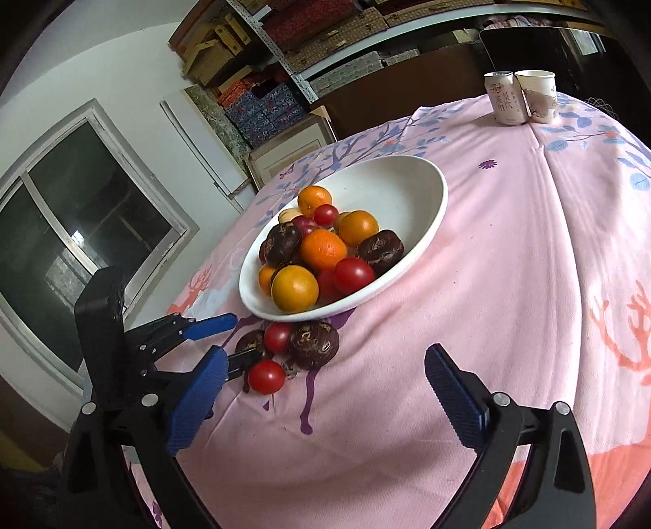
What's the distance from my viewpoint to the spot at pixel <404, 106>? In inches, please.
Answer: 36.6in.
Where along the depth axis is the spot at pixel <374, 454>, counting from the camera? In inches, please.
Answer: 4.7in.
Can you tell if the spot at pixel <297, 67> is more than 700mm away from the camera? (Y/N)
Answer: Y.
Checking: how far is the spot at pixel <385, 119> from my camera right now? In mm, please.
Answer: 1020mm.
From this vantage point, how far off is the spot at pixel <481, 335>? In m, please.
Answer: 0.134m.
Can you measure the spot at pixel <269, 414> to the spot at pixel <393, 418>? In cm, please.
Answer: 10.3cm.
